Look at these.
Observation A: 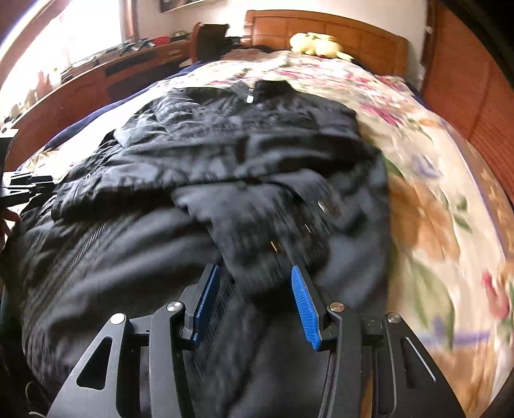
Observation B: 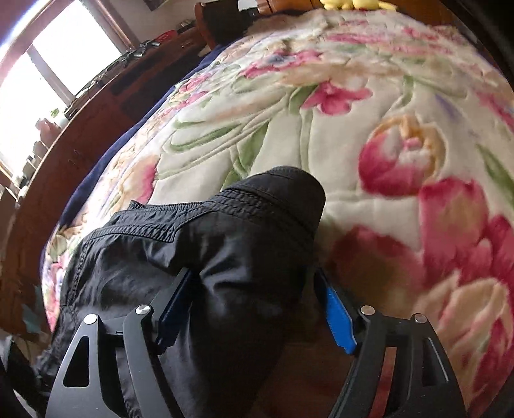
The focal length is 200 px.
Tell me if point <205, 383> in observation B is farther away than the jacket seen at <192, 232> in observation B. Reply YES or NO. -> NO
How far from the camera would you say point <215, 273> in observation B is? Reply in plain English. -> The range from the camera to point <215, 273> in observation B is 94 mm.
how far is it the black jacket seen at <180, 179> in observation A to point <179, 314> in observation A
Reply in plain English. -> Point <179, 314> in observation A lies at a distance from the black jacket seen at <180, 179> in observation A of about 125 mm.
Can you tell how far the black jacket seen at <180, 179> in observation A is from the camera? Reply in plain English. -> The black jacket seen at <180, 179> in observation A has a depth from the camera of 164 mm.
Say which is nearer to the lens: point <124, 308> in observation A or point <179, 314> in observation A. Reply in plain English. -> For point <124, 308> in observation A versus point <179, 314> in observation A, closer to the camera is point <179, 314> in observation A.
